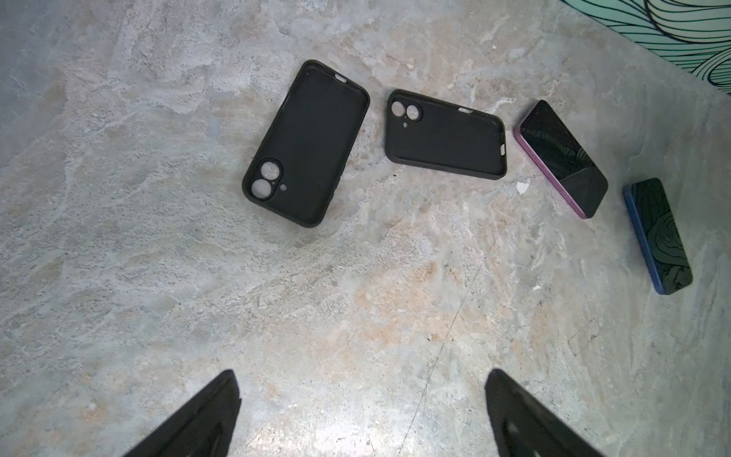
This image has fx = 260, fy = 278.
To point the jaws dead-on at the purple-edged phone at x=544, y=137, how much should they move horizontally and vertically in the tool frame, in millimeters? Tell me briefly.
Shift 237mm right and 47mm up.

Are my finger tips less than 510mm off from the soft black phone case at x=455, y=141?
yes

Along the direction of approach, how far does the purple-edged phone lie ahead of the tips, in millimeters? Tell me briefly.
That'd be 276mm.

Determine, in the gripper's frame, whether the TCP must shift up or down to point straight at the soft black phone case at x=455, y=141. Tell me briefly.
The gripper should go up.

